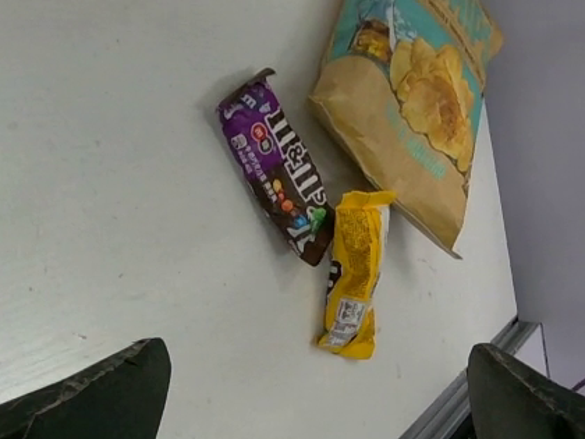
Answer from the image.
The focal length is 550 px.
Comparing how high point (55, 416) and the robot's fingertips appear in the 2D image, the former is lower.
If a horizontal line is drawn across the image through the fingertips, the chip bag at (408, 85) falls above it.
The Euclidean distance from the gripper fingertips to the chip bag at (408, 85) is 322 mm.
